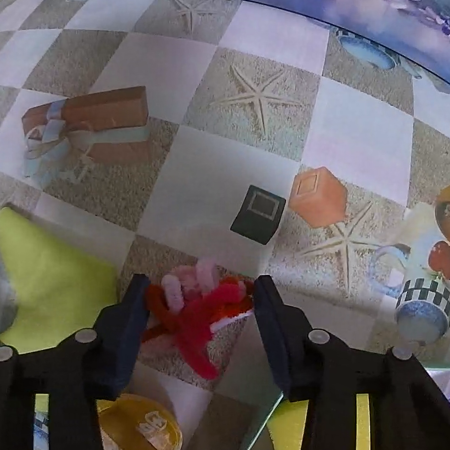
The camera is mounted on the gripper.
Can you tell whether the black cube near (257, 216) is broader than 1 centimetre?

yes

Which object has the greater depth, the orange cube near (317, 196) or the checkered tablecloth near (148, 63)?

checkered tablecloth

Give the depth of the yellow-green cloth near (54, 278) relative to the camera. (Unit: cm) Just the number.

13.5

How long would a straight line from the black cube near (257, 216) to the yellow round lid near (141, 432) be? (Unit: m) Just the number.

0.120

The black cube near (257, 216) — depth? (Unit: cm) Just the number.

13.7

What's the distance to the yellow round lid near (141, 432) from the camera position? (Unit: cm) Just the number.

10.1

